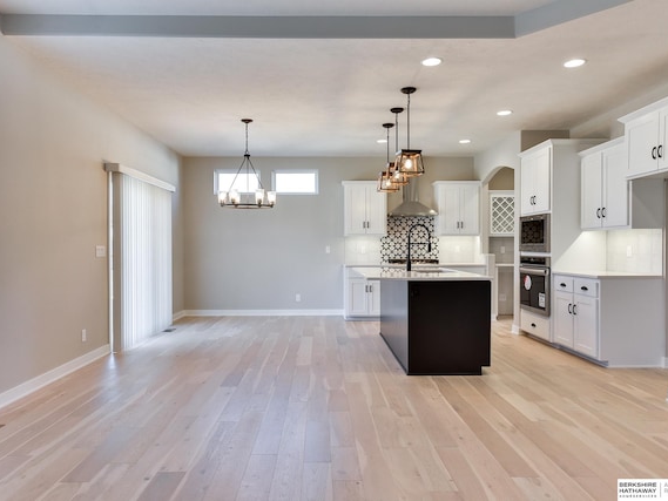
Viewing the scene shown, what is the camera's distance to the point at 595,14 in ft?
9.69

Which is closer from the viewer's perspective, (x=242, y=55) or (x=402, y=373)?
(x=242, y=55)

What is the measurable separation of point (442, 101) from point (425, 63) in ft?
3.48

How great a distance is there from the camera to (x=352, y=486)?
2.16 metres

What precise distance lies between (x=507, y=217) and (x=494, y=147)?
1409 mm

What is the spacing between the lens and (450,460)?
95.3 inches

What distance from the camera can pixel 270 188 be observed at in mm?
7622

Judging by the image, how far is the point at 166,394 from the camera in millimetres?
3521

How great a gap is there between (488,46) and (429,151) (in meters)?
4.01

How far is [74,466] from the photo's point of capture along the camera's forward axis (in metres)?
2.34

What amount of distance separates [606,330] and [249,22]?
170 inches

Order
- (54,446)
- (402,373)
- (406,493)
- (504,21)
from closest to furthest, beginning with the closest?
1. (406,493)
2. (54,446)
3. (504,21)
4. (402,373)

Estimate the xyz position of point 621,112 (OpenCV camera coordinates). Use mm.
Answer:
(3228, -1557, 4926)

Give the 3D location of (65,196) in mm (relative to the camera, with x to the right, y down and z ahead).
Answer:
(-2544, -511, 4052)

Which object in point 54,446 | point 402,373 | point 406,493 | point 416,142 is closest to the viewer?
point 406,493

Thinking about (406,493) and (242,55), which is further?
(242,55)

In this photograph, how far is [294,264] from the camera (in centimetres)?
759

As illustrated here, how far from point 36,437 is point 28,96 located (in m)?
2.68

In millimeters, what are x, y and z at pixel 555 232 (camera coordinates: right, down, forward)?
(2632, -210, 5193)

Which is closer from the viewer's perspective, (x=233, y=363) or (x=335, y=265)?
(x=233, y=363)

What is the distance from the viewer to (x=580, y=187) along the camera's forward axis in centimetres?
518

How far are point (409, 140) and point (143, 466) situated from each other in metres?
5.13

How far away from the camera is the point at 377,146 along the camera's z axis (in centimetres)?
677
